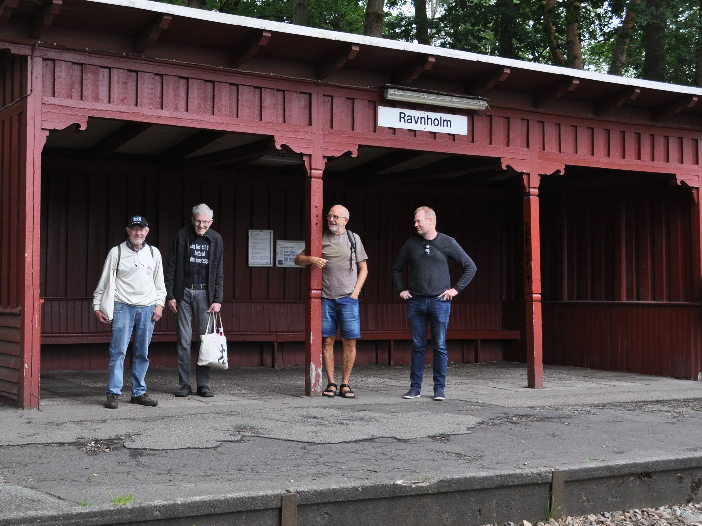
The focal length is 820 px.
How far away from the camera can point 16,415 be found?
6.70 metres

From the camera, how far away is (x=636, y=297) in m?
12.0

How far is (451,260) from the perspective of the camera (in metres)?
13.7

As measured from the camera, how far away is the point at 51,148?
1042cm

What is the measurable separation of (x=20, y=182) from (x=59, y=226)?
349cm

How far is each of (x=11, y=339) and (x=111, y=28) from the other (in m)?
3.00

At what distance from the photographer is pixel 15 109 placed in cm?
749

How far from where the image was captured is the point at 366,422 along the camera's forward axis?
22.1 ft

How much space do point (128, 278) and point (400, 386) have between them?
12.1ft

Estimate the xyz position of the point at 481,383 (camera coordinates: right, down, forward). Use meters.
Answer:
(1.61, 1.49, 10.19)

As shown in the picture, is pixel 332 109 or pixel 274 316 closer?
pixel 332 109

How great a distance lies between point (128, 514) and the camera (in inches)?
152

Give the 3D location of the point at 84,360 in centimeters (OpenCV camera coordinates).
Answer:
(-353, 129, 1075)

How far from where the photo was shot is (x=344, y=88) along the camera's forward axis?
8.89 m

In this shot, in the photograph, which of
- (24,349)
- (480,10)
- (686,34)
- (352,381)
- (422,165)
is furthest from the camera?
(480,10)

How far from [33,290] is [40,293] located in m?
2.98

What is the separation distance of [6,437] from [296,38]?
180 inches

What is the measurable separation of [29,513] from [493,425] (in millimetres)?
4118

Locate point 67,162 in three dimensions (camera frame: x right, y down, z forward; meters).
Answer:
(-3.70, -1.31, 10.59)

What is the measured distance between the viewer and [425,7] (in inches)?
812

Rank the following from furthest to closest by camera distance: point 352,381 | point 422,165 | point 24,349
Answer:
point 422,165 > point 352,381 > point 24,349

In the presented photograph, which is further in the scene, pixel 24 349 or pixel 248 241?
pixel 248 241

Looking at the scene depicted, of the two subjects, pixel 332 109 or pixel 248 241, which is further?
pixel 248 241
